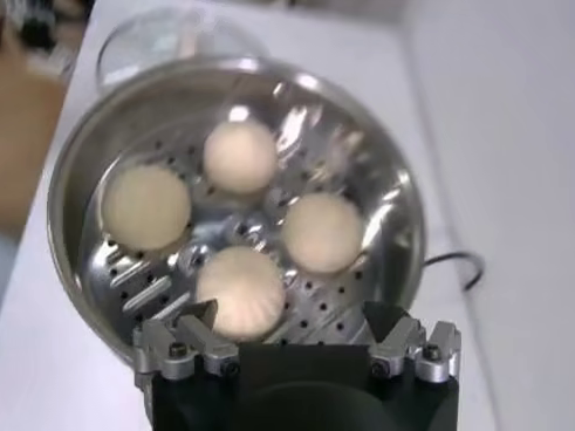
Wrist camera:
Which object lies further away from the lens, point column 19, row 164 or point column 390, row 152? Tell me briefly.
The farther one is point column 19, row 164.
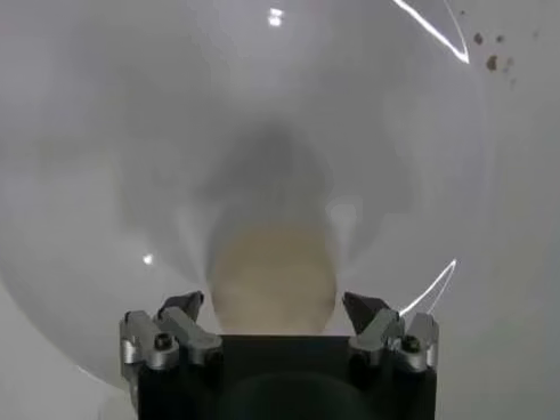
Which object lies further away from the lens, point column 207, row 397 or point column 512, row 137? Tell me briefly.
The farther one is point column 512, row 137.
